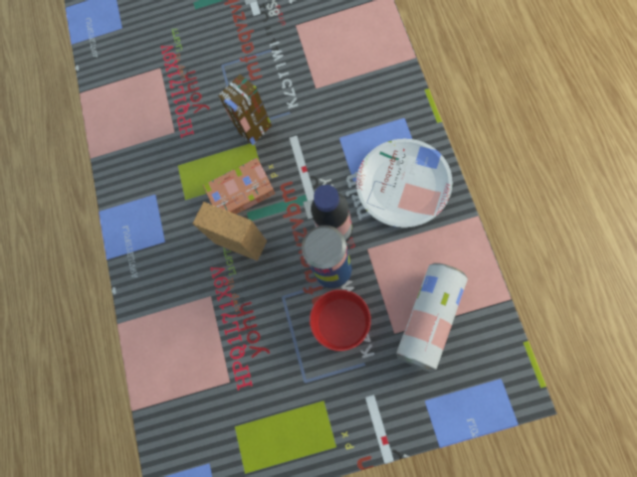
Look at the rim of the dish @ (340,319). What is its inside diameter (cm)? 7.7
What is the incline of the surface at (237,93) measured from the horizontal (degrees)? 0
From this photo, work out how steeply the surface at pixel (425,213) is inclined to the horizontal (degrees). 26
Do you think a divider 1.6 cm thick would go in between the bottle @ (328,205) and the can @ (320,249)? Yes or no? no
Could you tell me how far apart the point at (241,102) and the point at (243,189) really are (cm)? 12.8
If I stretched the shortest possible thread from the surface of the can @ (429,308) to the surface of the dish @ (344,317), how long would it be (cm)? 4.3
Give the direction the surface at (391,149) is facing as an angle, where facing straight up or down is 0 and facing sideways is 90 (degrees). 28
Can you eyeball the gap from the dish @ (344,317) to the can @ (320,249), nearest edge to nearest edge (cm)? 0.9
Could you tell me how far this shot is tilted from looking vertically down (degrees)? 17
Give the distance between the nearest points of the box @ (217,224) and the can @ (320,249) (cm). 8.0
